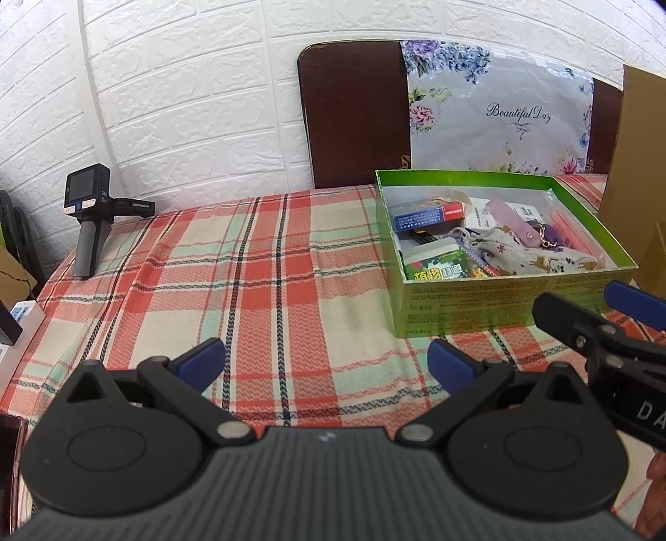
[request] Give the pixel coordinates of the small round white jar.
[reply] no small round white jar in view
